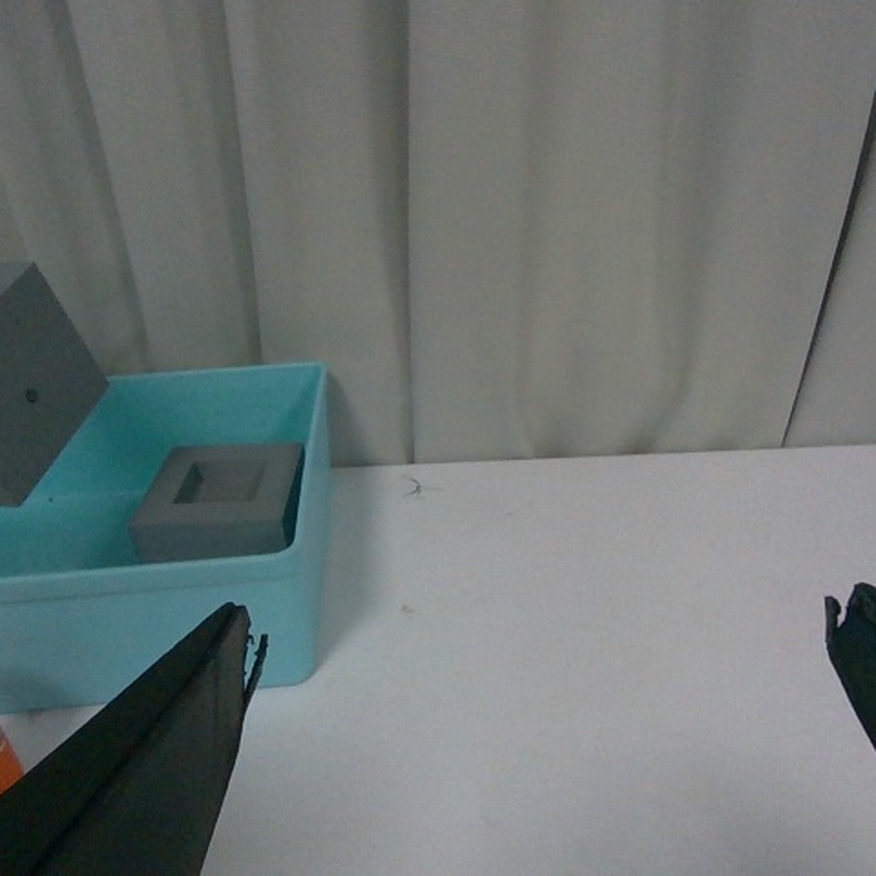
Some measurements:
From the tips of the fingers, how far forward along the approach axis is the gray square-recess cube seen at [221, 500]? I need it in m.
0.30m

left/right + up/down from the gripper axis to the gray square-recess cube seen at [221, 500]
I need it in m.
0.16m to the left / 0.19m down

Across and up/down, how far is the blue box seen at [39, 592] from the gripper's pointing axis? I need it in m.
0.21m to the left / 0.17m down

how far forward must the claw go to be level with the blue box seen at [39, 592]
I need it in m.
0.20m

